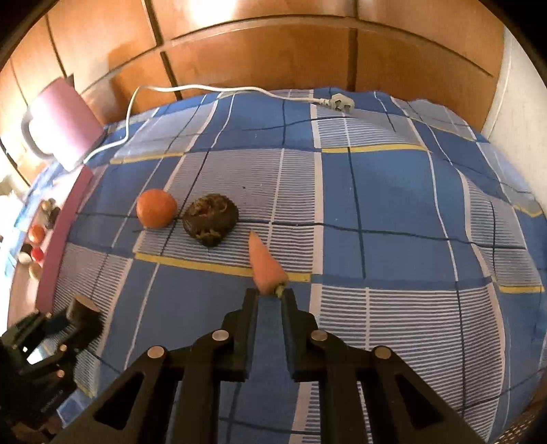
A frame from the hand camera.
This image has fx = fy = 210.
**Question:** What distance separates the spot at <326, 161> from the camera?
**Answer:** Approximately 21.8 cm.

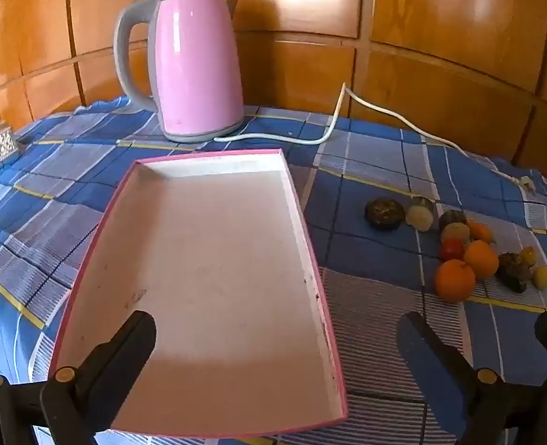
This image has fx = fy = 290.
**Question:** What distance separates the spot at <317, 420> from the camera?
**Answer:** Approximately 14.3 cm.

